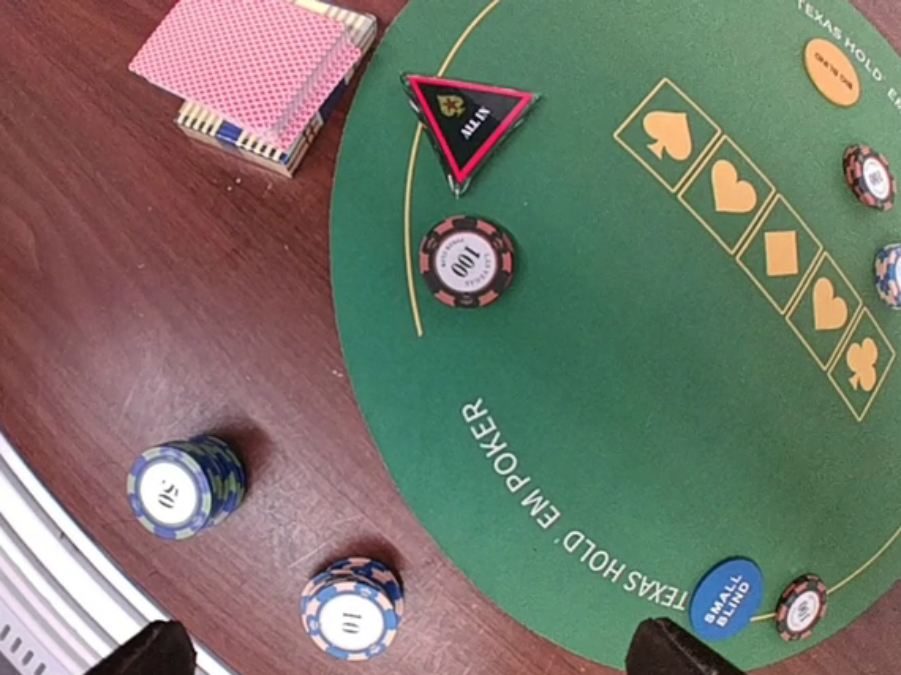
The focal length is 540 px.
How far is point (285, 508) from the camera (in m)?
0.247
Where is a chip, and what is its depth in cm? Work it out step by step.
Position in the image: (467, 253)
Edges: (419, 261), (514, 261)
Span in the image = 514 - 419 = 95 px
True span: about 4.1 cm
Depth = focal length * true span / span in the image = 540 * 4.1 / 95 = 23.3 cm
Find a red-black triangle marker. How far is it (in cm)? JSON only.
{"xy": [467, 117], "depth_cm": 23.0}
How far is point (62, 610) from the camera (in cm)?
24.8
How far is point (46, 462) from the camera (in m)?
0.248
